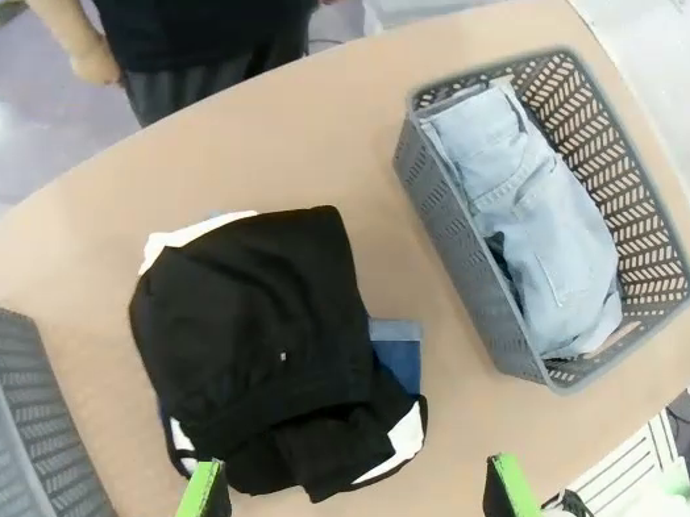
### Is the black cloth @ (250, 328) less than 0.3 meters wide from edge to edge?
yes

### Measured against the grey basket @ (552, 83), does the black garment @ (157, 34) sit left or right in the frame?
left

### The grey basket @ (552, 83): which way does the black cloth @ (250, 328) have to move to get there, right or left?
right

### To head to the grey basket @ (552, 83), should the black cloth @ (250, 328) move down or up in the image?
up

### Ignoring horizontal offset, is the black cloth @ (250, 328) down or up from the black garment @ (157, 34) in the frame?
down

